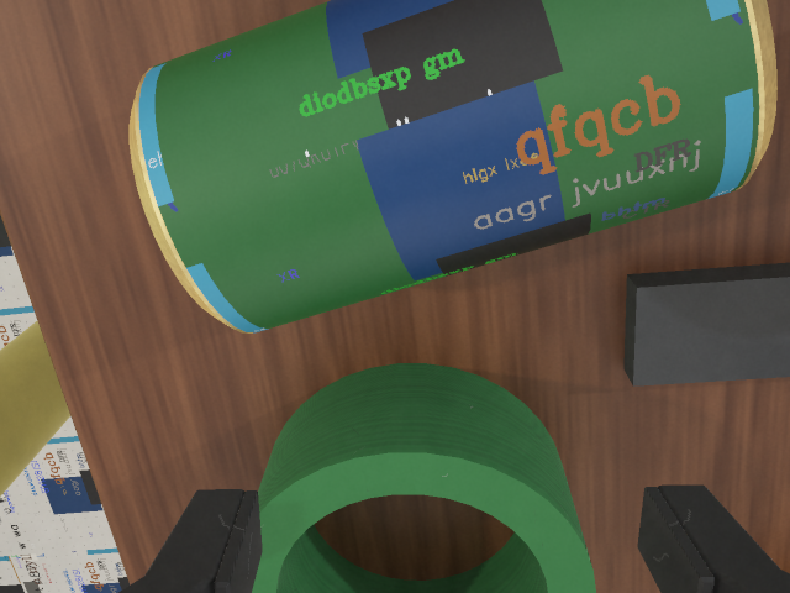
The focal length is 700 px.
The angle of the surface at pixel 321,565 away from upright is 0°.
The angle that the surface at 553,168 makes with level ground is 14°.
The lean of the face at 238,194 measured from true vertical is 82°.
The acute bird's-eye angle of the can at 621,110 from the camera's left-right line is 19°.
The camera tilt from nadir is 23°.
